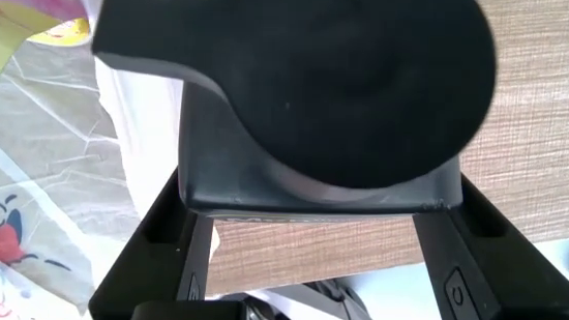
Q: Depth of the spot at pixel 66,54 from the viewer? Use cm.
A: 19.2
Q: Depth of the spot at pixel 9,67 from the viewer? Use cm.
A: 19.3
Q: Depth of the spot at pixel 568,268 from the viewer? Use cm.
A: 102.9
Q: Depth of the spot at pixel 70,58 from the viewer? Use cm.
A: 19.3
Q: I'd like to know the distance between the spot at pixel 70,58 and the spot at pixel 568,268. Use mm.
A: 1343
